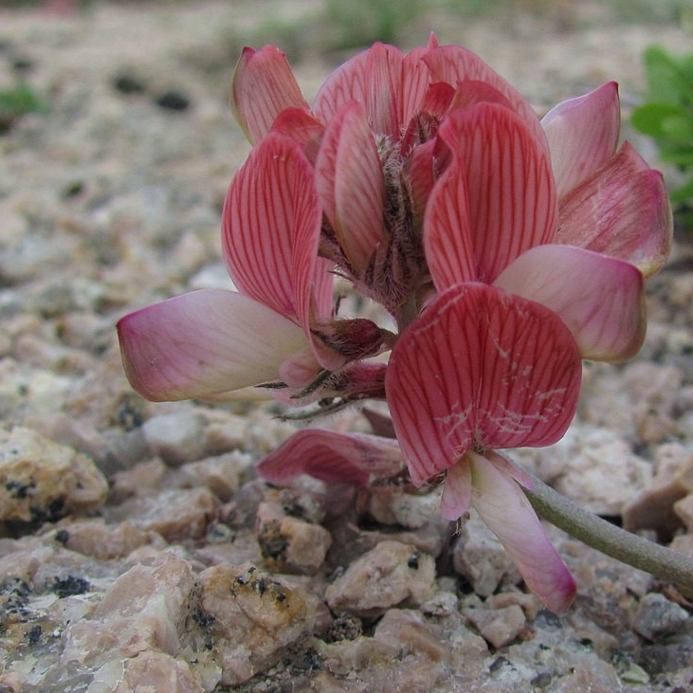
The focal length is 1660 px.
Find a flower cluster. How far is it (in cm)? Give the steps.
Pixel: (440, 269)
Edge pixels: (118, 326), (663, 260)
Span in pixels = √((663 − 118)² + (326 − 260)²) = 549 px
Actual span ≈ 3.5 cm
Depth = focal length × actual span / span in pixels = 1660 × 3.5 / 549 = 10.6 cm
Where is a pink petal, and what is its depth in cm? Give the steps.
Pixel: (480, 377)
Edge pixels: (394, 421), (569, 334)
Span in pixels = √((569 − 394)² + (421 − 334)²) = 195 px
Actual span ≈ 1.2 cm
Depth = focal length × actual span / span in pixels = 1660 × 1.2 / 195 = 10.2 cm
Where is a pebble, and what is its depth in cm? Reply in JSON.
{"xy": [250, 618], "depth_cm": 11.6}
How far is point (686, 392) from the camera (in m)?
0.16
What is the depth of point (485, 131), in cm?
10.3
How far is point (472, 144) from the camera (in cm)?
10.4
